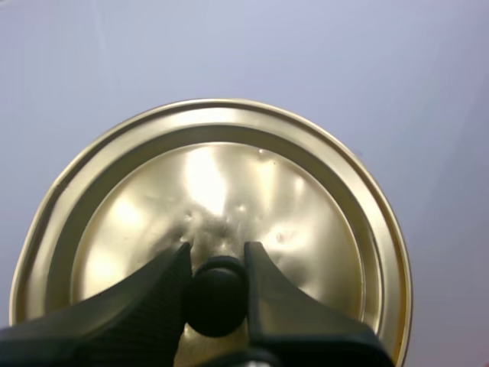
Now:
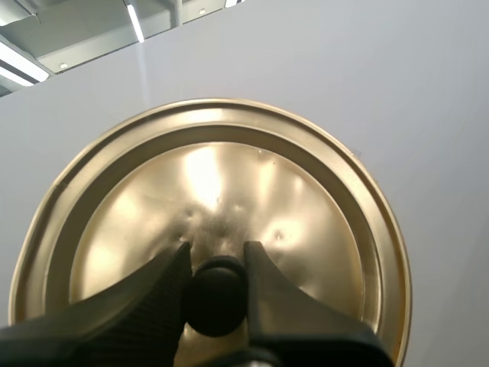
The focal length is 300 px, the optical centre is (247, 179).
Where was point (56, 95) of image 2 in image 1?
out of view
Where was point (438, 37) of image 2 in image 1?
out of view
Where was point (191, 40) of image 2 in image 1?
out of view
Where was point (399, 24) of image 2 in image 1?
out of view
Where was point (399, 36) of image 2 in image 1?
out of view
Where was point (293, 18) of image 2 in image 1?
out of view
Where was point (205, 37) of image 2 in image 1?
out of view
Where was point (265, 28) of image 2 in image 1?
out of view
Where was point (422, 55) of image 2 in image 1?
out of view
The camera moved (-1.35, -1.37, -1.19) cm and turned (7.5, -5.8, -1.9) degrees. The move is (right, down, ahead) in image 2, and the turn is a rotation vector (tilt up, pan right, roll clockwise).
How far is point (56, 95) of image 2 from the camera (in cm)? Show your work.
Same point in image 1: out of view, so can't triangulate
Estimated depth ≈ 29.5 cm
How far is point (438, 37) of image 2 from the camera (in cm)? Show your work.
Same point in image 1: out of view, so can't triangulate
Estimated depth ≈ 33.0 cm
